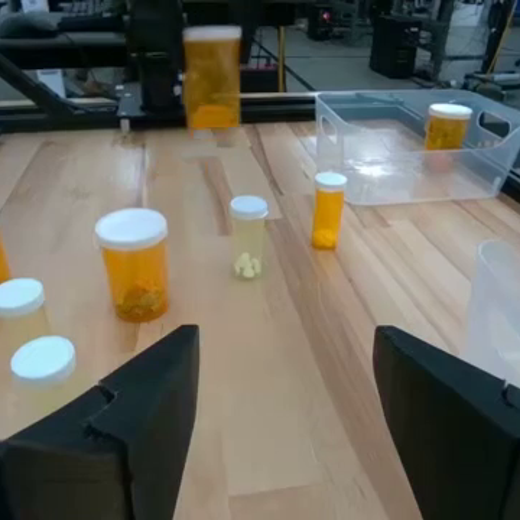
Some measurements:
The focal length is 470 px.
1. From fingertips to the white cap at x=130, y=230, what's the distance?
roughly 21.3 cm
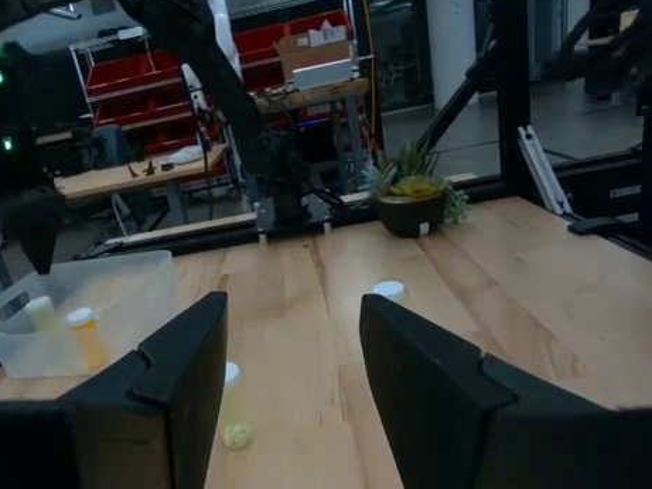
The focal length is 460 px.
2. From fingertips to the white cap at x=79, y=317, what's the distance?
roughly 41.0 cm
